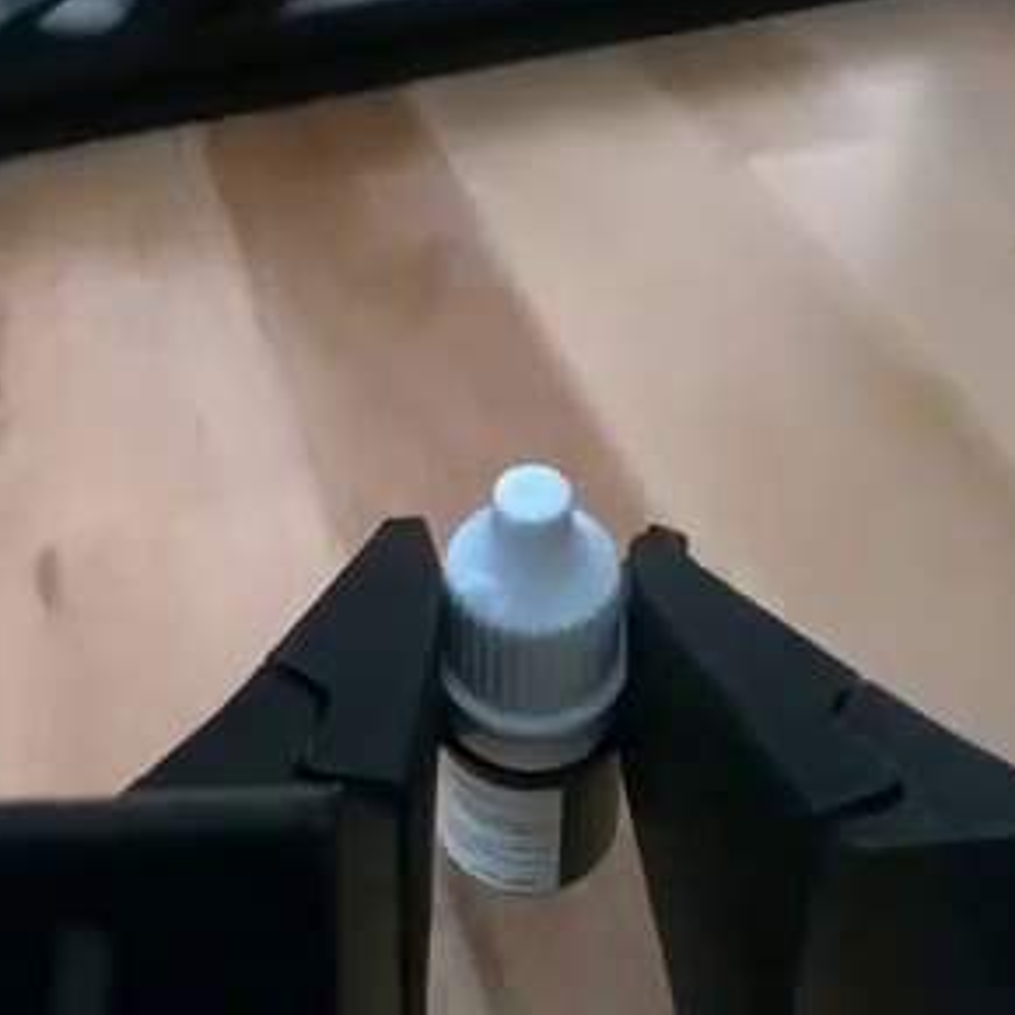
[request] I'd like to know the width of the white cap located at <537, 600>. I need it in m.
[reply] approx. 0.014 metres
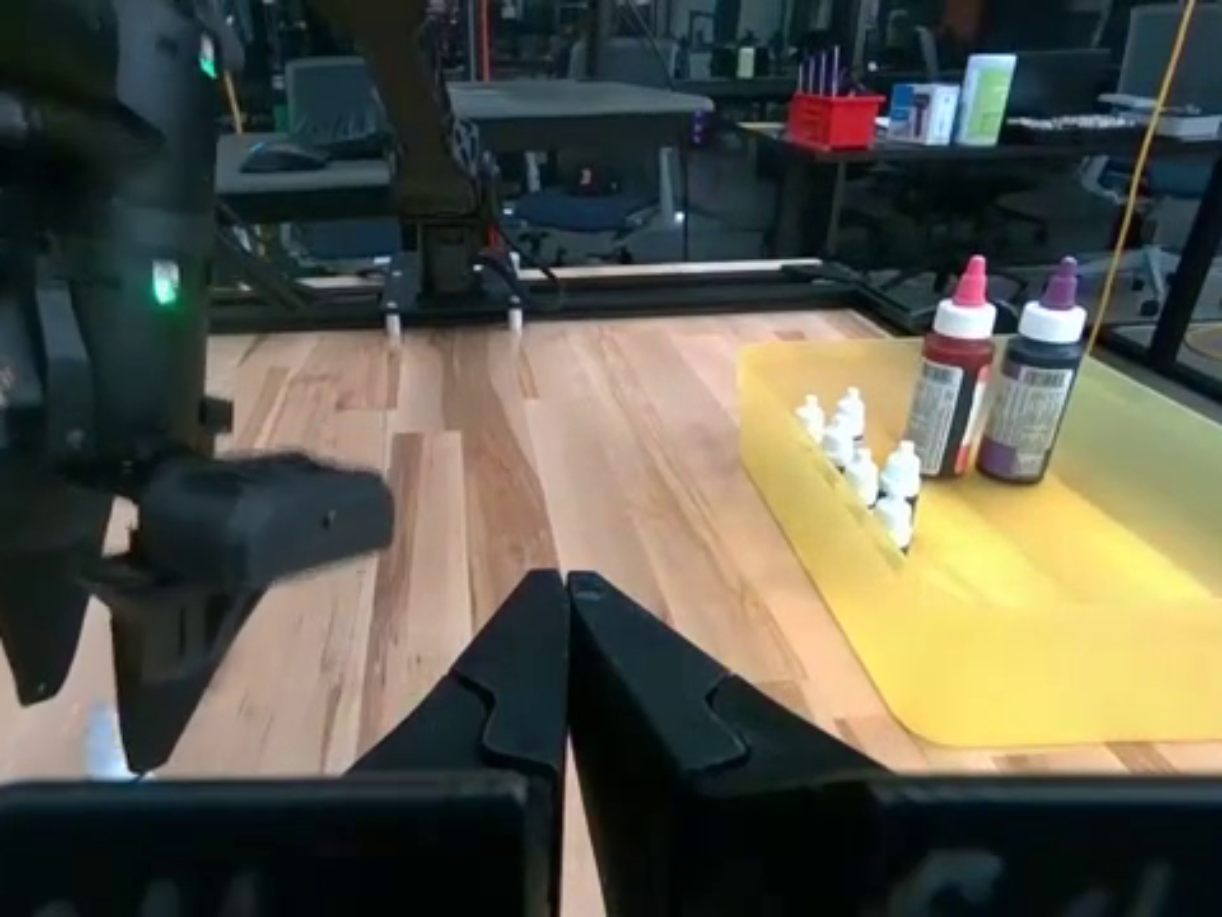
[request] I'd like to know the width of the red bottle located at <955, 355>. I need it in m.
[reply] approx. 0.036 metres
